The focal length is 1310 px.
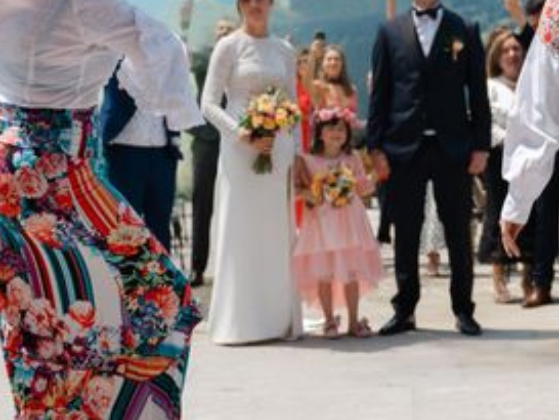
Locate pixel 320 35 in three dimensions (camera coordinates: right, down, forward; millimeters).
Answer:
(444, -1886, 14189)

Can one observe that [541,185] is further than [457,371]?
No

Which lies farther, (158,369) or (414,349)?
(414,349)

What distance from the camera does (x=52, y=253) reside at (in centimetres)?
413

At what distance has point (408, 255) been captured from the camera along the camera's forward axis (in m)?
8.47

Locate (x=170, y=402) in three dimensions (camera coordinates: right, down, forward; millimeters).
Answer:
(-354, 629, 4336)

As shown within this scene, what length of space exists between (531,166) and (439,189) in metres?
4.03

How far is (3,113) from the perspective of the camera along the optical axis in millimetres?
4147

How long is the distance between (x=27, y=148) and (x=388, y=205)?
5349 mm

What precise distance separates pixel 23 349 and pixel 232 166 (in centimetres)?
432

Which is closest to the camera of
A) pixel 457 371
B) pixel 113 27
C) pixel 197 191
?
pixel 113 27

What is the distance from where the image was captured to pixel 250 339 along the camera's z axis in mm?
8304

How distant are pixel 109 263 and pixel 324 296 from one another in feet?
14.4

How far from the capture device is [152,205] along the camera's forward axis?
804 centimetres

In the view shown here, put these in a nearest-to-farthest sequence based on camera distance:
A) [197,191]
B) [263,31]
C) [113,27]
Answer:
[113,27], [263,31], [197,191]

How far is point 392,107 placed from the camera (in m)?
8.49

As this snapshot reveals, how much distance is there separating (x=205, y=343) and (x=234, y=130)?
138 cm

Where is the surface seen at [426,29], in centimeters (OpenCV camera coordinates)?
(95, -116, 837)

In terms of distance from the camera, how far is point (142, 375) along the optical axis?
426 cm

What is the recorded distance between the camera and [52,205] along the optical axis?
13.5 ft

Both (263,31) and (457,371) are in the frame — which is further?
(263,31)

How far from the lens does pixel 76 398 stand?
13.7 feet

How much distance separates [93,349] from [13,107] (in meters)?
0.80
